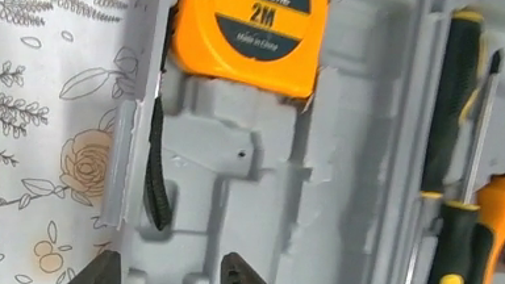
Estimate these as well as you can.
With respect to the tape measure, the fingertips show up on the left side of the frame.
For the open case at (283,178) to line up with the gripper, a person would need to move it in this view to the left.
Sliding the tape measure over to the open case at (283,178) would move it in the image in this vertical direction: down.
